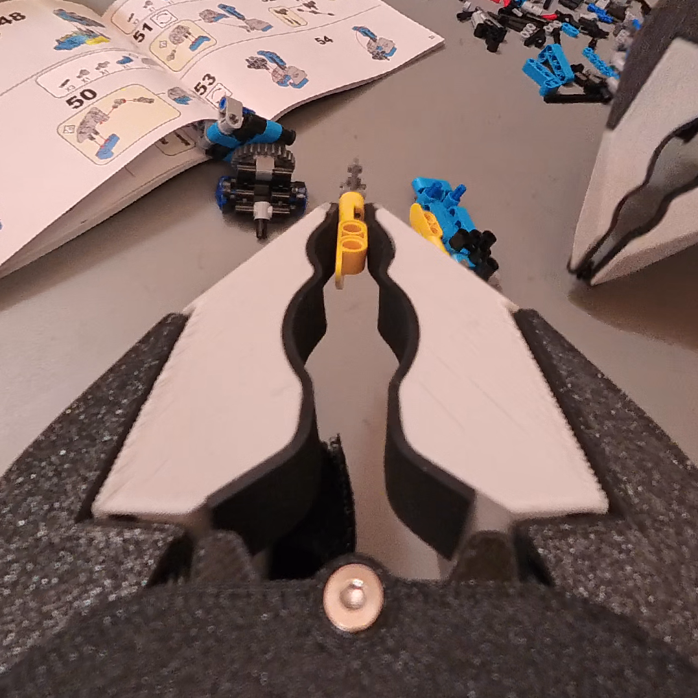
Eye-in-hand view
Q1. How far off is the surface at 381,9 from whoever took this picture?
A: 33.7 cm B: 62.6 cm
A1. A

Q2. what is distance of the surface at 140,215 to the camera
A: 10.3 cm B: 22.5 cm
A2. B

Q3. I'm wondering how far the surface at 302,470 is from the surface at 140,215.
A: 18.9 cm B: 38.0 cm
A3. A

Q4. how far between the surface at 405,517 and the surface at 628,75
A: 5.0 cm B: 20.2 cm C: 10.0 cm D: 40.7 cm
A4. B

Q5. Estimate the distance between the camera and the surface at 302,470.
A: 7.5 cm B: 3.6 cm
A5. A

